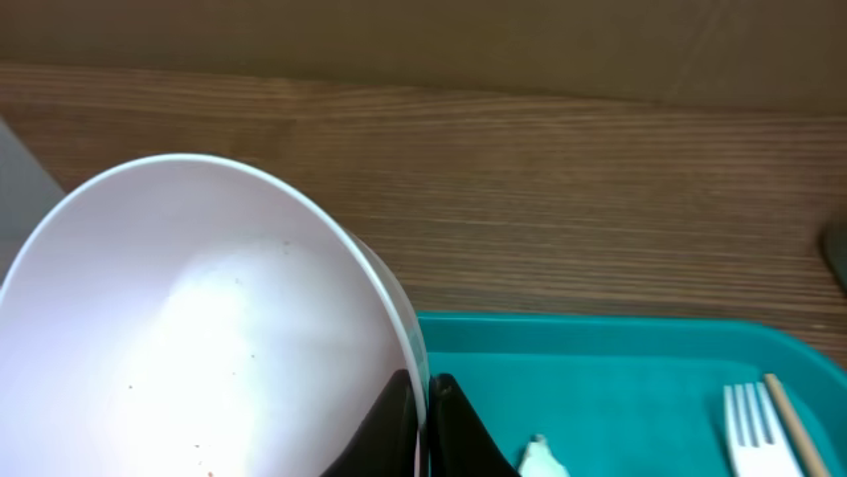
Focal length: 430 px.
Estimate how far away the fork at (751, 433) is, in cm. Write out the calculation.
Real size ≈ 2.4 cm
Edge pixels: (728, 440), (782, 426)
Apparent size = √((782 − 728)² + (440 − 426)²) = 56 px
Distance from the camera = focal length × real size ÷ apparent size = 430 × 2.4 ÷ 56 = 18.4 cm
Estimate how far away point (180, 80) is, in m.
0.320
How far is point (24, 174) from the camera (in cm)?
17.9
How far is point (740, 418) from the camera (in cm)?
18.4
